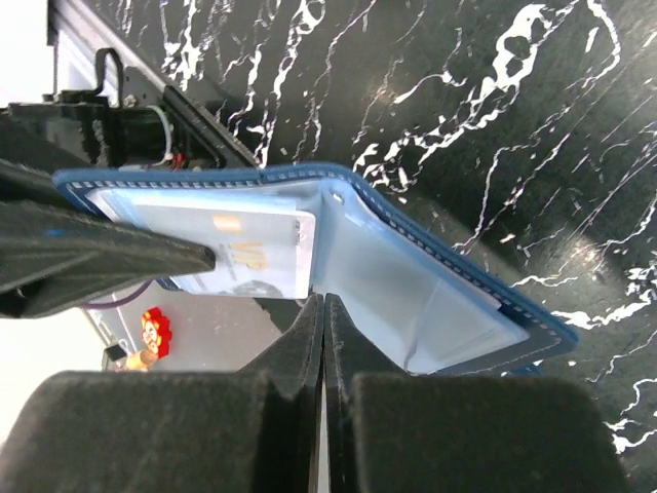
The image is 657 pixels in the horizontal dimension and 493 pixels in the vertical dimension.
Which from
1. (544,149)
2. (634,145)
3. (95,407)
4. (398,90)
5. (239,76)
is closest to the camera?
(95,407)

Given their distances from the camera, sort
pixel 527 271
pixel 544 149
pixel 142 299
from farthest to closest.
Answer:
pixel 142 299, pixel 527 271, pixel 544 149

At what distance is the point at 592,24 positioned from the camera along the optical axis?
203 mm

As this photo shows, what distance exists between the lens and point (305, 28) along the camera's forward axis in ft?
1.025

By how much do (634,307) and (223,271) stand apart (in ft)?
0.727

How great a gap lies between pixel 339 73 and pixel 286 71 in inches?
2.16

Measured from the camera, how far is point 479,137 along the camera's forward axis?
0.251 meters

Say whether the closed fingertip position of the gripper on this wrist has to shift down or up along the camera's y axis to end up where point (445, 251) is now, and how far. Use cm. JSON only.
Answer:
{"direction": "up", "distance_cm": 2.0}

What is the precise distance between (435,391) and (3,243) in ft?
0.431

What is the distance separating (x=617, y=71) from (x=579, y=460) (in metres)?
0.238

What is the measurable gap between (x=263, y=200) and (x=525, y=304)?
0.269 ft

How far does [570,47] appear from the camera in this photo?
0.691ft

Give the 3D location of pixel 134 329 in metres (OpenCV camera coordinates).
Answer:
(-0.328, 0.133, 0.677)

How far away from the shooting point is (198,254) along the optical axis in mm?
140

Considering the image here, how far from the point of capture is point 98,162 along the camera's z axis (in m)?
0.376

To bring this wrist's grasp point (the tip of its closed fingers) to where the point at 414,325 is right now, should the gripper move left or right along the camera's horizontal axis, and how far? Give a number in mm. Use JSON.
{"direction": "right", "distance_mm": 33}

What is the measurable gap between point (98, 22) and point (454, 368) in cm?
59.4

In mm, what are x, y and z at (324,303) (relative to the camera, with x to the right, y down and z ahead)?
(-1, 18, 134)

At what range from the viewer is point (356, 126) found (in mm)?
305

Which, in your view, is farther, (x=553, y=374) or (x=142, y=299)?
(x=142, y=299)

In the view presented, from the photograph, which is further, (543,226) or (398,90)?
(398,90)

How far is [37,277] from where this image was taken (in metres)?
0.136

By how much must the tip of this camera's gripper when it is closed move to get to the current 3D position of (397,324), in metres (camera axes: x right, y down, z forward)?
(0.028, 0.009, 0.006)

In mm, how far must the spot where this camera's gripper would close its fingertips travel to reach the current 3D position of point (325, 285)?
20

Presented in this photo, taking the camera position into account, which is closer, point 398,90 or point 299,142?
point 398,90

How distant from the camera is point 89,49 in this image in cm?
53.8

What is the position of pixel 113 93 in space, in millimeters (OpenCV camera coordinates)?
(-270, -196, 499)
